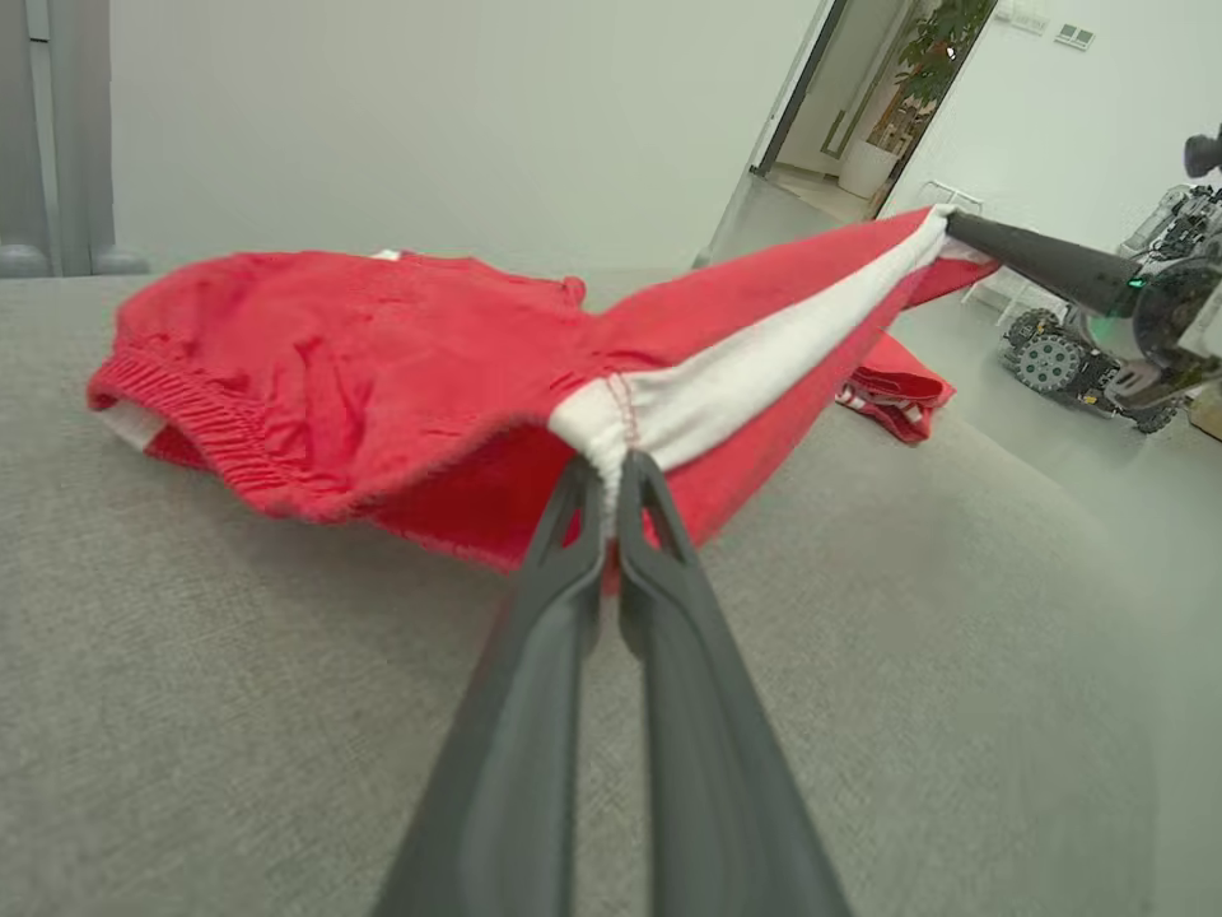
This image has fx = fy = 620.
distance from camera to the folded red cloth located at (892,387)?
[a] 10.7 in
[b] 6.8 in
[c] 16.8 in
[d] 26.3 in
[c]
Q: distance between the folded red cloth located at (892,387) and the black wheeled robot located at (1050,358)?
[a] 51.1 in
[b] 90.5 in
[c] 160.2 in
[b]
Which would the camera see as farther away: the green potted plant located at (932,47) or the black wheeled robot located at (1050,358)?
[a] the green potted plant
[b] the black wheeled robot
[a]
